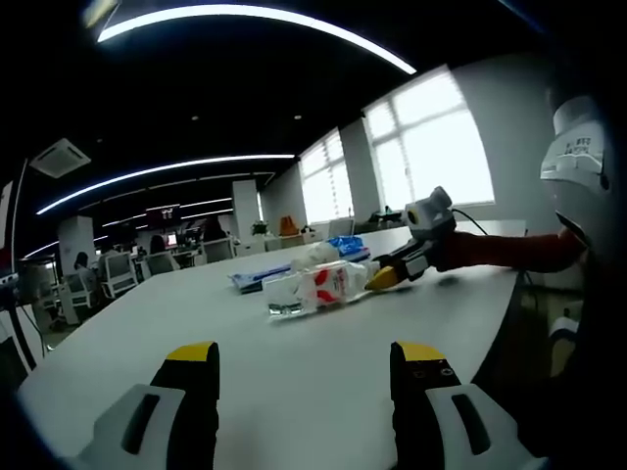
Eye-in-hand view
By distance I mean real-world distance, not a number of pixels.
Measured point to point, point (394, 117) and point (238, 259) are 2850 mm apart.
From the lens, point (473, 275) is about 267 mm away.
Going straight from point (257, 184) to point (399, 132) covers 4206 mm.
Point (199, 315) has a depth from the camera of 297 mm.
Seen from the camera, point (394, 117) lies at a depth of 2389 mm.
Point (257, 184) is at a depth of 5576 mm.
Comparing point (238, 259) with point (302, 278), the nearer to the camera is point (302, 278).
